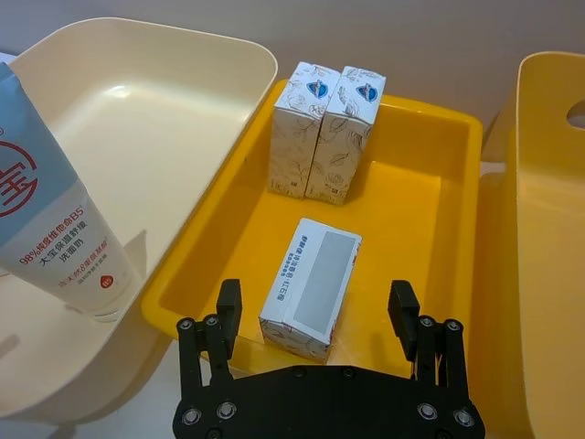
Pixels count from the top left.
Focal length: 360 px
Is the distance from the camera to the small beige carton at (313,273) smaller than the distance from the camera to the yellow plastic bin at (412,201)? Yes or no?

Yes

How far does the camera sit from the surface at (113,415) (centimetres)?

About 23.5 cm

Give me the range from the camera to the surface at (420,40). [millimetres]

About 298 mm

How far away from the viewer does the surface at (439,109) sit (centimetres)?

About 30.4 cm

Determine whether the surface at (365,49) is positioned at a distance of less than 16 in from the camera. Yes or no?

Yes

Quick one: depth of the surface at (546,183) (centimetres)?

About 34.4 cm

